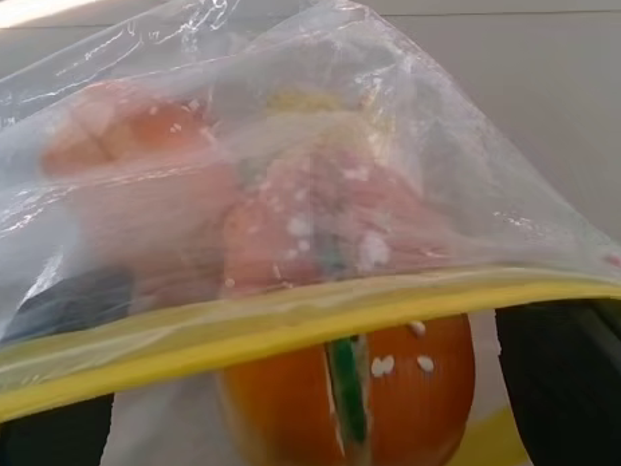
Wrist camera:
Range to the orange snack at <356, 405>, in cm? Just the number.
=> 7.7
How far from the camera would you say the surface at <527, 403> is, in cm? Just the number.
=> 8.2
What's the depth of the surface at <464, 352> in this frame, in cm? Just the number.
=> 8.6
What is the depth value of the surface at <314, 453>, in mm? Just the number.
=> 78
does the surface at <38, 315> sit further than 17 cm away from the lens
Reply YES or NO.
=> NO
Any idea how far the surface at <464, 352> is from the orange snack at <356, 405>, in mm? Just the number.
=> 21
